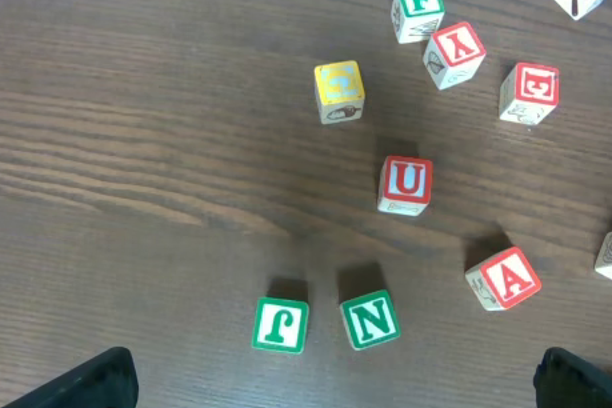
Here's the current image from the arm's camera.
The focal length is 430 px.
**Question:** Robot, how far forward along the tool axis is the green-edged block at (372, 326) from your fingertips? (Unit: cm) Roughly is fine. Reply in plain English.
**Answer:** Approximately 13 centimetres.

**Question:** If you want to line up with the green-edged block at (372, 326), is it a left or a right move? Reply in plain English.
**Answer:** Right, no doubt.

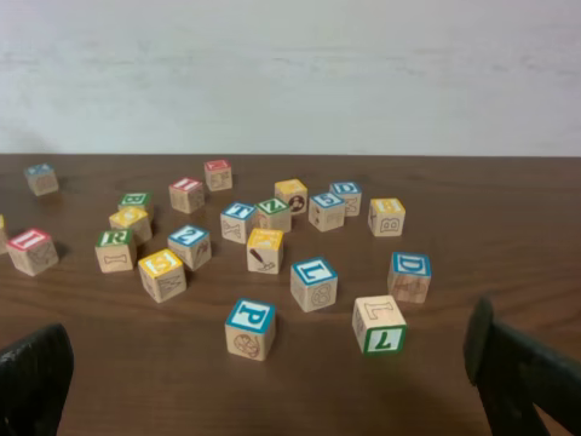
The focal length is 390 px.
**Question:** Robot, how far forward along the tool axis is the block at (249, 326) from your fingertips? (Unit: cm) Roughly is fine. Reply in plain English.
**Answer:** Approximately 15 centimetres.

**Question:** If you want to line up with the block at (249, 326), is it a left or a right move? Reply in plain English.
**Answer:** Left, no doubt.

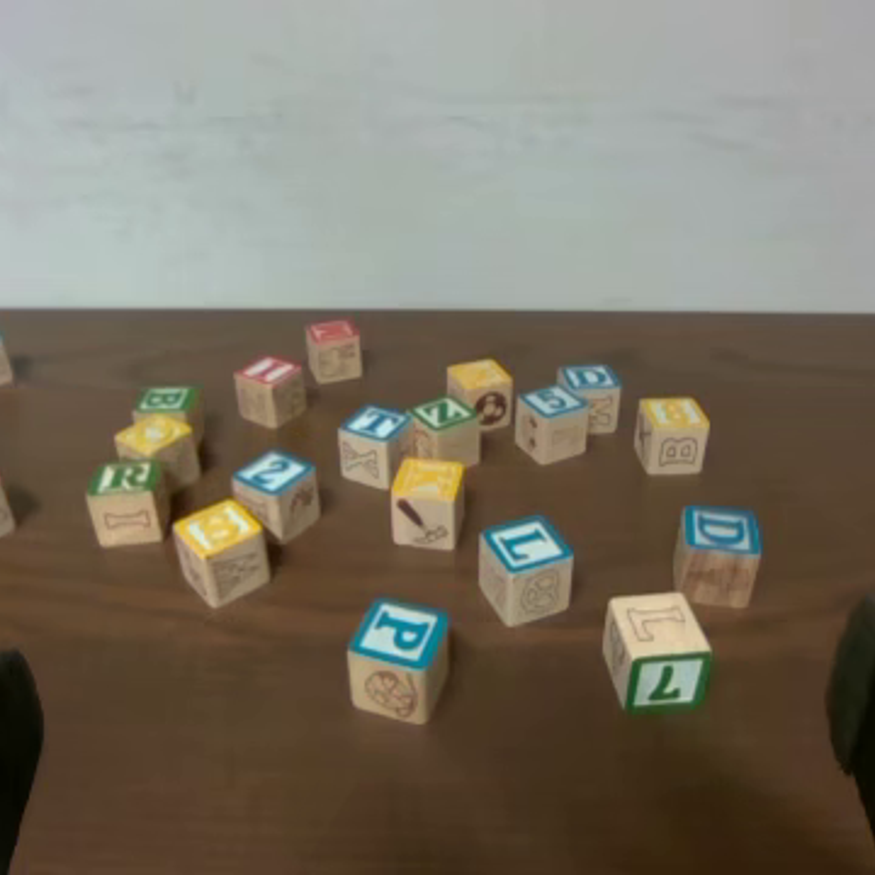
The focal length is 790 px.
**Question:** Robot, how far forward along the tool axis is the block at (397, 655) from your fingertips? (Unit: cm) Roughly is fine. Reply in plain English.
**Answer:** Approximately 15 centimetres.

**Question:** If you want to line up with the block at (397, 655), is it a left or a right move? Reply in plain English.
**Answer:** Left, no doubt.

